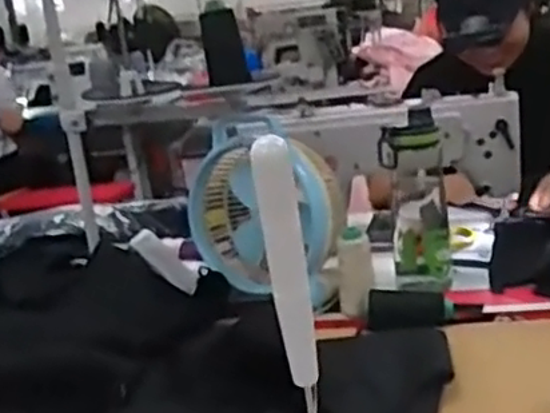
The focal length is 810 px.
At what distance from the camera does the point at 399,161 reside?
1.040 meters

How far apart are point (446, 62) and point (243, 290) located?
69.4 centimetres

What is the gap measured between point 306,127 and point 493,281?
14.49 inches

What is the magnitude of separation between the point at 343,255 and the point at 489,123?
338 mm

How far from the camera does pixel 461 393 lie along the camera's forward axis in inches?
31.53

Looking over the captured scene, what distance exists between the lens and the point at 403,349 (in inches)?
32.03

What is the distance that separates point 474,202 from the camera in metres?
1.430

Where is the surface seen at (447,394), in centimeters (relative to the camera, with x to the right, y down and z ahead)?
(17.6, 19.1, 80.0)

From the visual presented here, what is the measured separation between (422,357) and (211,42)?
0.451 meters

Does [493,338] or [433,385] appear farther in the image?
[493,338]

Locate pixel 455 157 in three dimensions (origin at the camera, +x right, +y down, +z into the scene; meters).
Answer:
(0.273, -0.074, 1.210)

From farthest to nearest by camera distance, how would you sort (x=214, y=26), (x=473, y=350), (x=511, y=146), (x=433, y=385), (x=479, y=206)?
(x=479, y=206) > (x=511, y=146) > (x=214, y=26) > (x=473, y=350) > (x=433, y=385)

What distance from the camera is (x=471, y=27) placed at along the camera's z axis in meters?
1.404

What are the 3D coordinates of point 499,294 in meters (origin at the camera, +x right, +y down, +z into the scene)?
(0.298, 0.116, 1.046)

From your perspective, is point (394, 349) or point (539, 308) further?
point (539, 308)

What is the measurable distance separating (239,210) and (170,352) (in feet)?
1.317

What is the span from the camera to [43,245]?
1254 millimetres

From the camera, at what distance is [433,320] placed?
995 mm

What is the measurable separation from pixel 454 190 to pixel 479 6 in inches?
12.88

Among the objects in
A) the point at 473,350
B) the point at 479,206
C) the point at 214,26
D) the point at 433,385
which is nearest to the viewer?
the point at 433,385

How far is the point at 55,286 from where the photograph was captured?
108.9 centimetres

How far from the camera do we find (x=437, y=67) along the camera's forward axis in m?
1.565

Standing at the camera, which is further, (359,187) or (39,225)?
(359,187)
